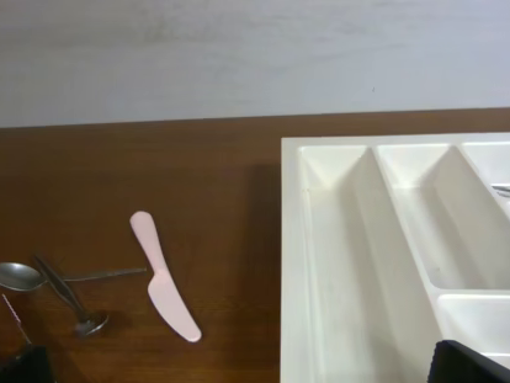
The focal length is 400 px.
The z-distance from the camera to the handle near <142, 223> is 40 cm.
Laterally, the pale plastic knife lies away from the gripper tips by 6 cm left.
Distance from the claw tips to the utensil near <93, 320> is estimated at 24 cm.
